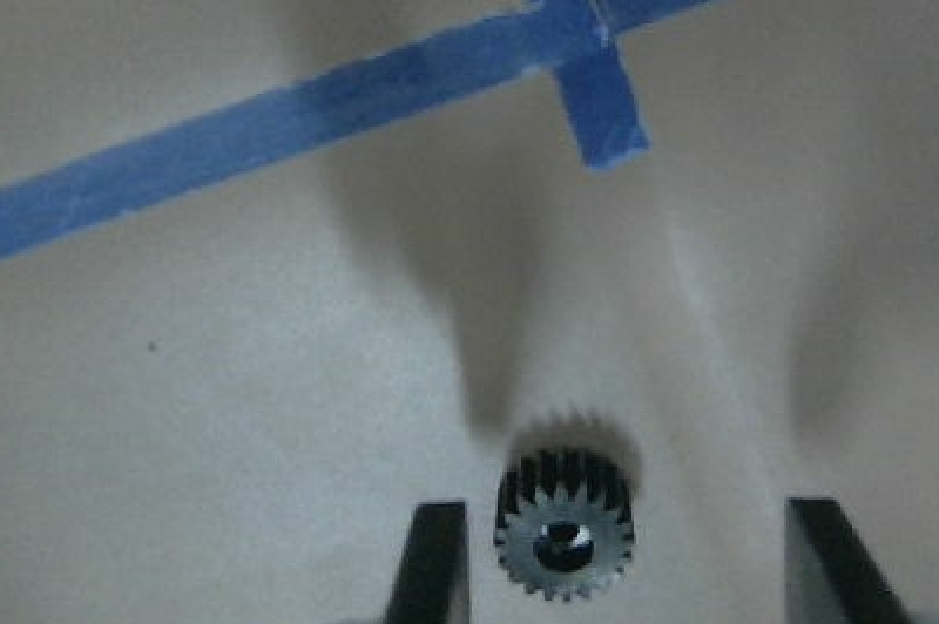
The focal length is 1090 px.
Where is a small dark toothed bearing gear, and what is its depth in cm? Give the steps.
Position in the image: (564, 533)
Edges: (565, 449), (565, 599)
Size in the image = 599 - 449 = 150 px
Actual size ≈ 2.2 cm
Distance = focal length * actual size / size in the image = 1090 * 2.2 / 150 = 16.0 cm
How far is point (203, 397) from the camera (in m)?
0.171
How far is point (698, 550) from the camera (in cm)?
18.0
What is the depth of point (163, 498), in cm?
17.6
